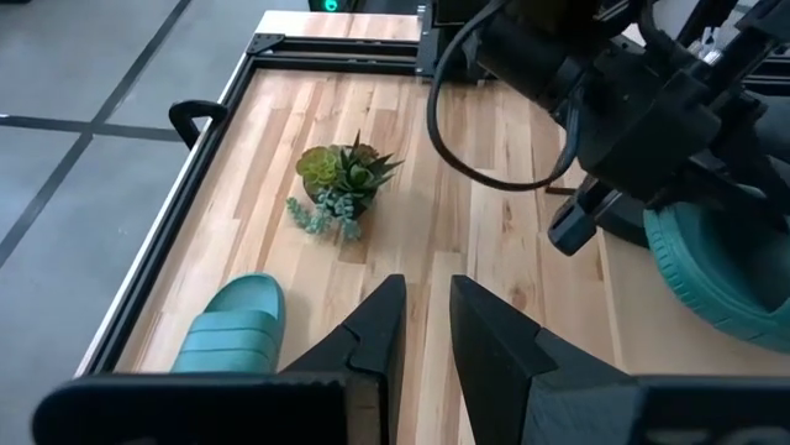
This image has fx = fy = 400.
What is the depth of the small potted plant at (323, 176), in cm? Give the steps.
Physical size ≈ 11.3 cm
Edges: (297, 161), (371, 204)
Size in the image = √((371 - 297)² + (204 - 161)²) = 86 px
Distance from the camera = focal length · physical size / size in the image = 400 · 11.3 / 86 = 52.6 cm
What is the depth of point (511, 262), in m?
0.527
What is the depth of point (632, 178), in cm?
21.3
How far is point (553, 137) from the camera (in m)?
0.637
